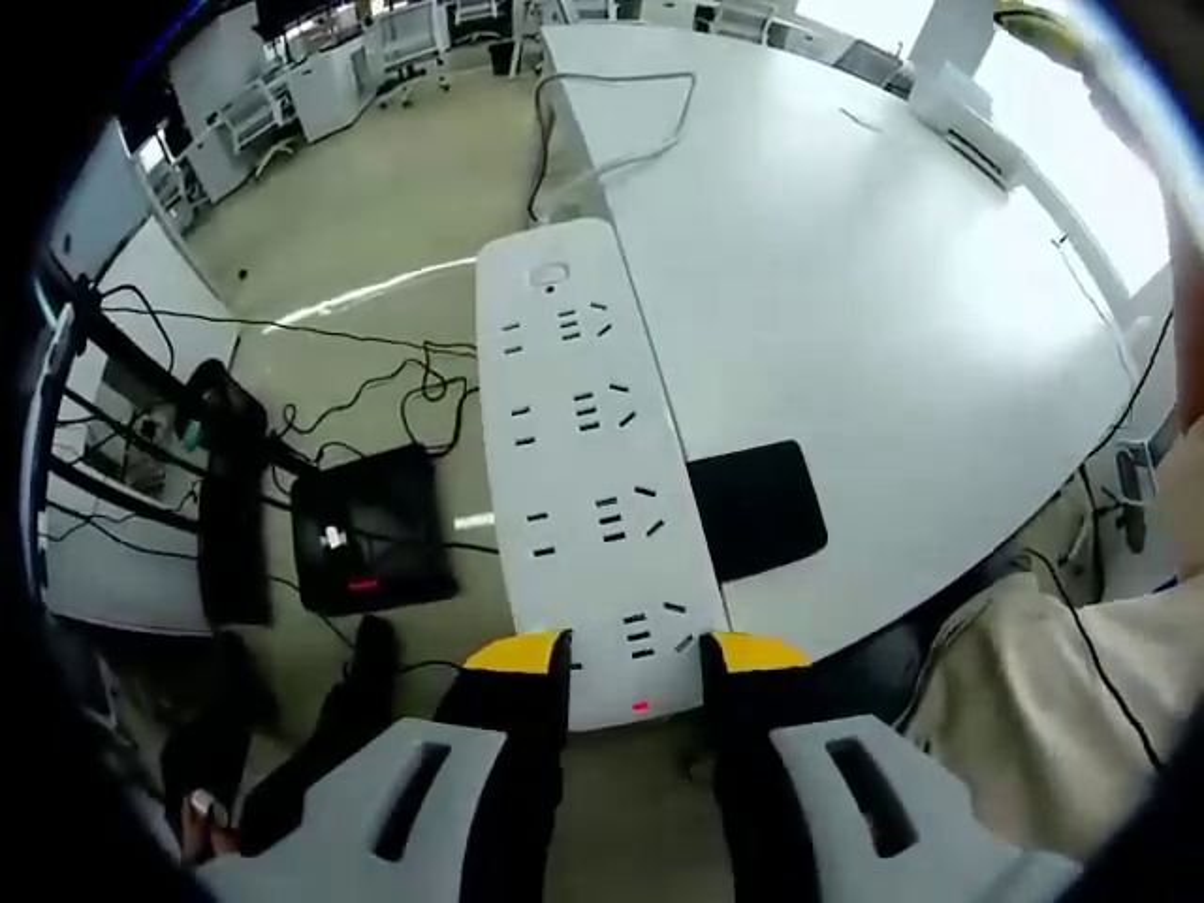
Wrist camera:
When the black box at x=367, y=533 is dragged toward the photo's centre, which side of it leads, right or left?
Right.

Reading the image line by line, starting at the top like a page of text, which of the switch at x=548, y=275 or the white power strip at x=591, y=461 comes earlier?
The switch.

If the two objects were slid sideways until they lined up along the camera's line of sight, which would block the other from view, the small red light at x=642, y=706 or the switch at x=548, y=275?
The small red light.

